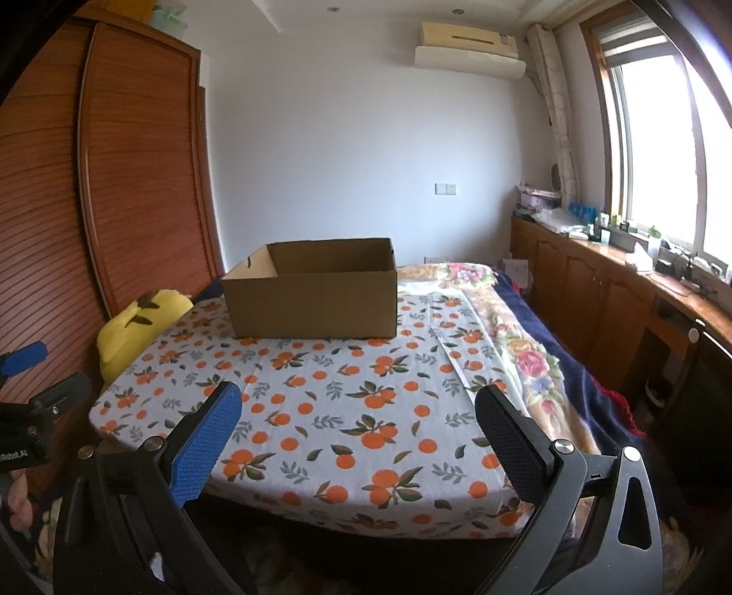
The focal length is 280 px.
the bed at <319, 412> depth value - 33.4 cm
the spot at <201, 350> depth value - 46.0 cm
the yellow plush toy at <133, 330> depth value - 61.9 cm
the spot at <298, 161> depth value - 196.4 cm
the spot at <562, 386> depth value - 61.7 cm
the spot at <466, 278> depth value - 136.0 cm
